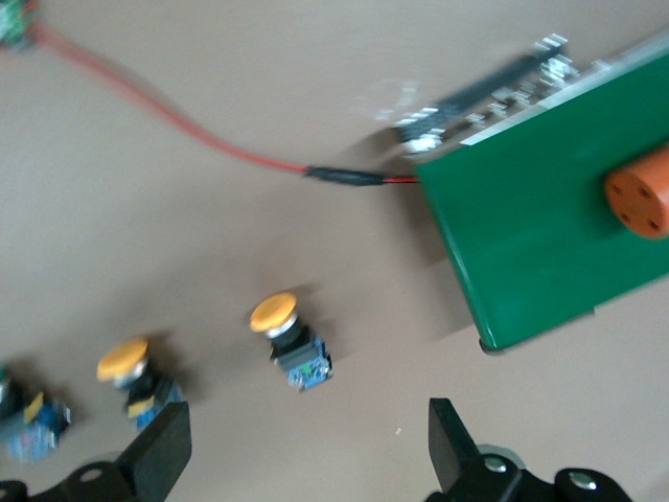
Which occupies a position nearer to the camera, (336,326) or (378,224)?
(378,224)

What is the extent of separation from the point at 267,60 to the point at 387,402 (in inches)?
12.19

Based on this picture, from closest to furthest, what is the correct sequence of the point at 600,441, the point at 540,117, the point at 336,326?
the point at 540,117 → the point at 336,326 → the point at 600,441

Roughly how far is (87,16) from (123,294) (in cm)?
19.6

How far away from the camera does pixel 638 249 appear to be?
26.7 centimetres

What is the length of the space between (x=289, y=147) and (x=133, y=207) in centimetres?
12.4

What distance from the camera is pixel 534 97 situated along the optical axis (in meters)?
0.240

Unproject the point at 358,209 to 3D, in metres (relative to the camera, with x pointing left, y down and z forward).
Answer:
(-0.016, -0.036, 0.316)

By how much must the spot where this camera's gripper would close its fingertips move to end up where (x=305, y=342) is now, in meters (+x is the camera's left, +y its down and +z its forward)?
(0.015, 0.007, 0.161)

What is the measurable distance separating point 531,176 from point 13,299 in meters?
0.390

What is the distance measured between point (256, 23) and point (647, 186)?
10.10 inches

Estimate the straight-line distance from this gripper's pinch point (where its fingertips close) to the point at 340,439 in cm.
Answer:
26.2

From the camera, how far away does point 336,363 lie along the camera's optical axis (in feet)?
1.199

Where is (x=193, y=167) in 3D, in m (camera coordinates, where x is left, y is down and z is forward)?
(0.105, -0.064, 0.294)

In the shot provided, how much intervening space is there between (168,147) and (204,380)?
0.201 metres

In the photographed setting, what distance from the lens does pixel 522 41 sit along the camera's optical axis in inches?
11.18

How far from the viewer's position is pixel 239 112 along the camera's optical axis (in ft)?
0.930

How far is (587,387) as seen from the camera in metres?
0.403

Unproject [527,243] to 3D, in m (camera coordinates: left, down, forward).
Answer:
(-0.123, -0.008, 0.262)

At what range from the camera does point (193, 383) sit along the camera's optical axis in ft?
1.181

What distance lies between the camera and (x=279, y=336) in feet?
1.038

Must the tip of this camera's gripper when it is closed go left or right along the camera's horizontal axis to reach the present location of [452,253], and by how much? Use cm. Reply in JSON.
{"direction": "right", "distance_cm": 8.5}

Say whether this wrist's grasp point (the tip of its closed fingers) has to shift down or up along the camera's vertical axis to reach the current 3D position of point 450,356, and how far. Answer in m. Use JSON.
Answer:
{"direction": "down", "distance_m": 0.031}

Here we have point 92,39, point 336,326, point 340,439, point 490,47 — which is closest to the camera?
point 92,39

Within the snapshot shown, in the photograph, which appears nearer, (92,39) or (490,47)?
(92,39)

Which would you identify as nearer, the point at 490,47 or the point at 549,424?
the point at 490,47

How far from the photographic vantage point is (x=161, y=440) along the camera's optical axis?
0.409ft
